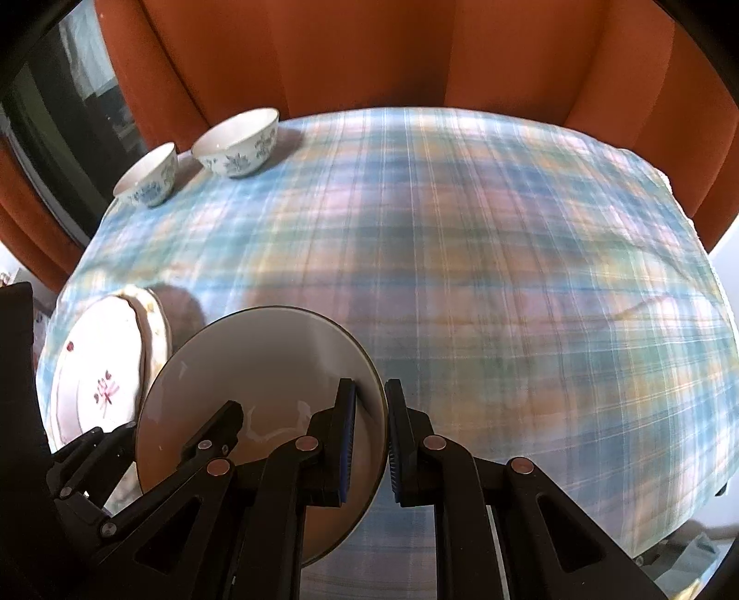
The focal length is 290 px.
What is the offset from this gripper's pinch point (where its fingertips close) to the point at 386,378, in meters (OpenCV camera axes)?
(0.012, 0.006, 0.062)

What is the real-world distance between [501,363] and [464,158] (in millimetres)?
265

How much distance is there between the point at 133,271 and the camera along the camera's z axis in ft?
0.900

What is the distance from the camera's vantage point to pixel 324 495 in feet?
0.208

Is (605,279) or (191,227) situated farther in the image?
(191,227)

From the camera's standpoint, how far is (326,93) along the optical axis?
0.361 m

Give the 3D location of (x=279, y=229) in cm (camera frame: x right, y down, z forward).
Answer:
(-8.9, -8.9, 27.0)

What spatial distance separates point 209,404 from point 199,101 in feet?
1.693

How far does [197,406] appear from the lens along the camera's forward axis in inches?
5.23

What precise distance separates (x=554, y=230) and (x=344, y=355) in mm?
262

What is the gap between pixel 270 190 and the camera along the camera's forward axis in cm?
30.5

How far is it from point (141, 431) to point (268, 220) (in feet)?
0.781

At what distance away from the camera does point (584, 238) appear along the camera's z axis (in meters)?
0.233

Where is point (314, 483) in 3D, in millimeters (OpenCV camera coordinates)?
(-14, 44, 65)

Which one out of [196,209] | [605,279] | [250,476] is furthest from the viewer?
[196,209]

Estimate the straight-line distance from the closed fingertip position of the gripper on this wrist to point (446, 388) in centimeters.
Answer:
7.7

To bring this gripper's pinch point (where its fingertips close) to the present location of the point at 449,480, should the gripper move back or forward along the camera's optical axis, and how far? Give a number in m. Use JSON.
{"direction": "back", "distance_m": 0.068}

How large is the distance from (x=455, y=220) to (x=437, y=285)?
3.14 inches

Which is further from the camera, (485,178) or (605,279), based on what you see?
(485,178)

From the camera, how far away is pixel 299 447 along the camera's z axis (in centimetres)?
7.5

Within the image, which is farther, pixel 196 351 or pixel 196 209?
pixel 196 209

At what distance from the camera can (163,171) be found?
291 millimetres

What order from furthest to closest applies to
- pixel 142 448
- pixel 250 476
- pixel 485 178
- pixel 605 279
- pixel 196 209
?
pixel 196 209 > pixel 485 178 > pixel 605 279 > pixel 142 448 > pixel 250 476

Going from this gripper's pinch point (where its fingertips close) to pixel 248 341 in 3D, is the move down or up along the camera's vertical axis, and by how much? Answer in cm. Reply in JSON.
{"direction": "up", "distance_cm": 2.4}

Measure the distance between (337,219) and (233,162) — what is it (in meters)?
0.158

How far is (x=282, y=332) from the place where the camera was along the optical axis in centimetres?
13.2

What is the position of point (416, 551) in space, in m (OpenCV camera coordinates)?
(0.031, 0.149, 0.133)
